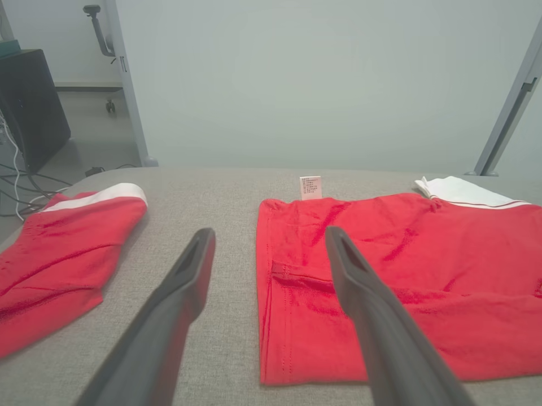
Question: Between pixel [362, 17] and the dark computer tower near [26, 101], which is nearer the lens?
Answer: pixel [362, 17]

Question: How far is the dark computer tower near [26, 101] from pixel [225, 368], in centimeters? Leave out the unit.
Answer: 160.0

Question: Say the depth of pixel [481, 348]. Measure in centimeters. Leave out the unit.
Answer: 20.1

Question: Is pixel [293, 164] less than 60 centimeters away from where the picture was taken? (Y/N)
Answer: N

